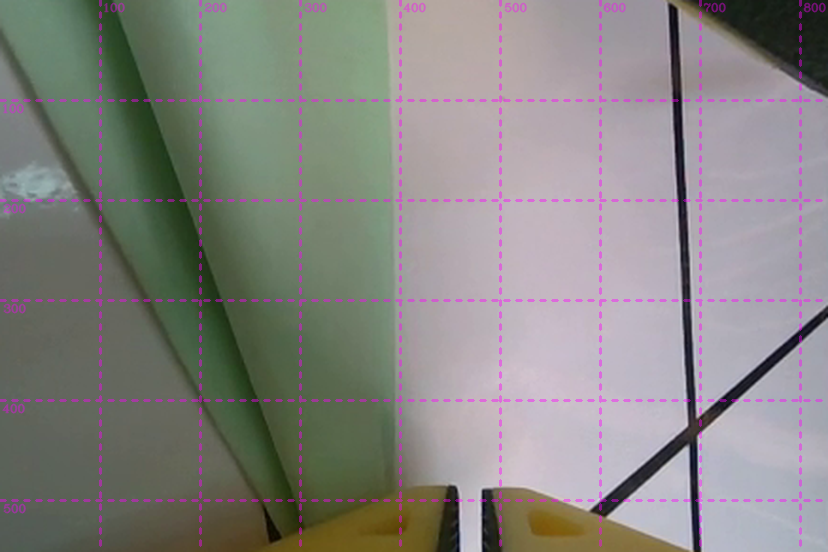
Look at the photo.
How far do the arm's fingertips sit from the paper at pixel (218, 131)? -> approx. 2.2 in
